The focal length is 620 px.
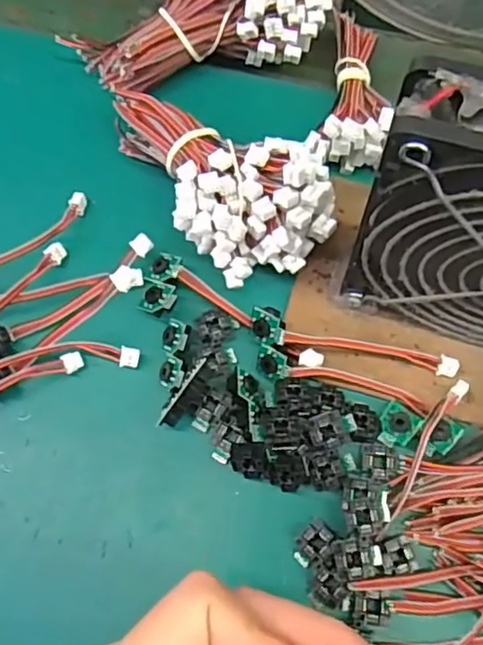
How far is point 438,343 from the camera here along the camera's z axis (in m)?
0.27

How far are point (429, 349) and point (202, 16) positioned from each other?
18.5 centimetres

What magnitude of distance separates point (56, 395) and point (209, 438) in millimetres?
71

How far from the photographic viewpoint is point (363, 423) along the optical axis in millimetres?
254

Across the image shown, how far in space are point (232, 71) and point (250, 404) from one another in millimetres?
175

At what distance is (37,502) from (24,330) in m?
0.07

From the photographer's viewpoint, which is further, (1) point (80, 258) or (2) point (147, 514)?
(1) point (80, 258)

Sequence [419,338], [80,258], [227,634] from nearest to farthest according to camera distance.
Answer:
[227,634]
[419,338]
[80,258]

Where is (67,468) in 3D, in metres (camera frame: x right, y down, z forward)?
(-0.073, 0.061, 0.258)

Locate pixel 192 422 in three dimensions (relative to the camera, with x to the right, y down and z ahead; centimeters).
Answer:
(-2.1, 4.2, 26.0)

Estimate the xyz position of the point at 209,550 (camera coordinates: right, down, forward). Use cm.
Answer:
(-1.3, 9.1, 24.3)

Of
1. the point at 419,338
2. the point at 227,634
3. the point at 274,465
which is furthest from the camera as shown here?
the point at 419,338

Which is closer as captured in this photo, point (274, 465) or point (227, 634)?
point (227, 634)

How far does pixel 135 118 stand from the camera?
286 millimetres

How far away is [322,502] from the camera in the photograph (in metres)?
0.25

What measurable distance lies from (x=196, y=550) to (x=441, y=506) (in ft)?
0.32

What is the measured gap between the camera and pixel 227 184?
251 millimetres

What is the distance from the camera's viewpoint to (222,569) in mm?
241

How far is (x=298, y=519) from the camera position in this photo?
0.25 metres

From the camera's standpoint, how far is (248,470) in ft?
0.81

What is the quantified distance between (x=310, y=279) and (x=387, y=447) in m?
0.08

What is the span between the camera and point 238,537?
0.24 metres

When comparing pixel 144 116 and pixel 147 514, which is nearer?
pixel 147 514
